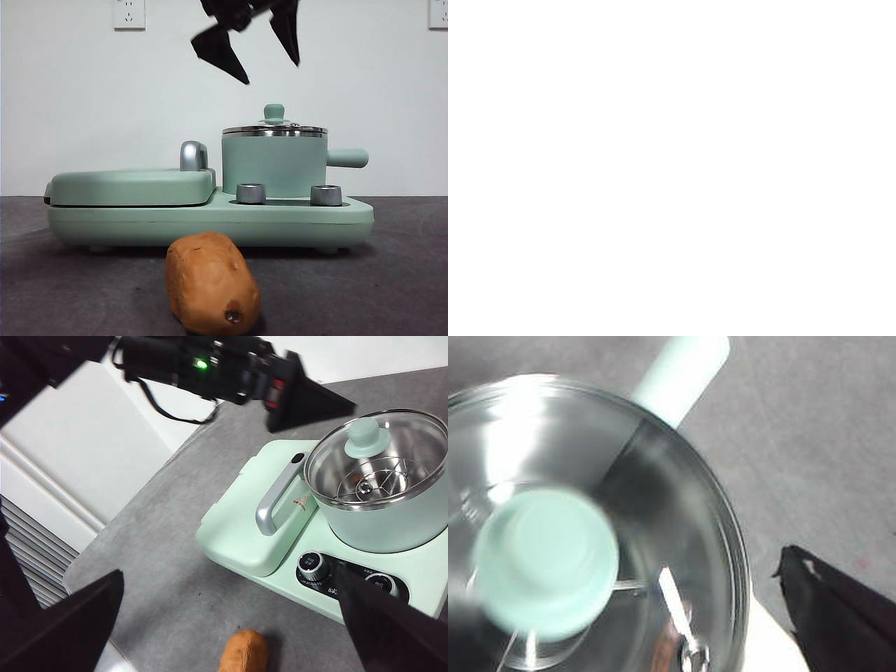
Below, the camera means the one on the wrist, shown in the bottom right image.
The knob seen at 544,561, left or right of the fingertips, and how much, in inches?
Around 0.6 in left.
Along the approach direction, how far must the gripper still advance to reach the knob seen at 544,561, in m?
Estimated 0.041 m.
